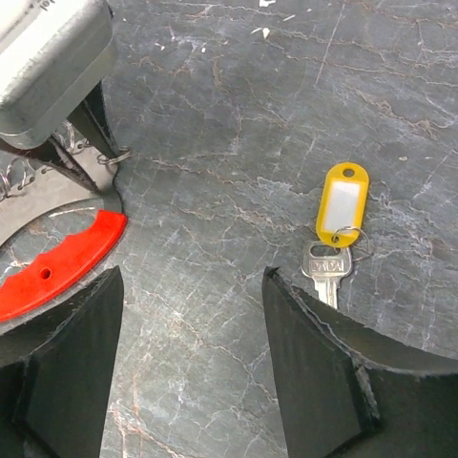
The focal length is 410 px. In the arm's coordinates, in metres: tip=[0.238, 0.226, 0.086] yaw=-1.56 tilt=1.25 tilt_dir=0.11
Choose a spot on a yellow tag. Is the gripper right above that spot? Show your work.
Yellow tag: at (343, 202)
Where the gripper would land: (233, 310)
Error right in the picture: about 0.061 m
Error up in the picture: about 0.051 m
Picture right, in the arm's axes = (cos(yaw), sin(yaw)) = (cos(-1.56), sin(-1.56)) = (0.011, -1.000)
Picture up, in the arm's axes = (-sin(yaw), cos(yaw)) = (1.000, 0.011)
Move = error right * picture right + error up * picture up = 0.061 * (0.011, -1.000) + 0.051 * (1.000, 0.011) = (0.052, -0.060) m
Goal = tip + move = (0.238, 0.226) + (0.052, -0.060) = (0.290, 0.166) m
Distance to move = sqrt(0.052^2 + (-0.060)^2) = 0.079 m
Lined up (within 0.02 m)? 0.079 >= 0.02, so no
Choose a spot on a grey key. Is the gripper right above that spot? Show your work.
Grey key: at (325, 269)
Where the gripper would land: (233, 310)
Error right in the picture: about 0.048 m
Error up in the picture: about 0.017 m
Picture right, in the arm's axes = (cos(yaw), sin(yaw)) = (cos(-1.56), sin(-1.56)) = (0.011, -1.000)
Picture up, in the arm's axes = (-sin(yaw), cos(yaw)) = (1.000, 0.011)
Move = error right * picture right + error up * picture up = 0.048 * (0.011, -1.000) + 0.017 * (1.000, 0.011) = (0.018, -0.048) m
Goal = tip + move = (0.238, 0.226) + (0.018, -0.048) = (0.256, 0.178) m
Distance to move = sqrt(0.018^2 + (-0.048)^2) = 0.051 m
Lined up (within 0.02 m)? 0.051 >= 0.02, so no
